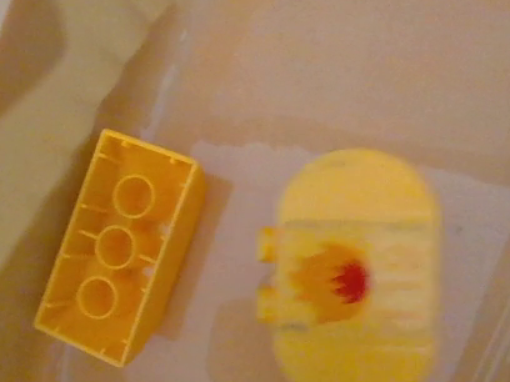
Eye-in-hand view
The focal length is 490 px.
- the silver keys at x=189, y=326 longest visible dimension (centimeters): Not in view.
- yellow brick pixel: x=120, y=247
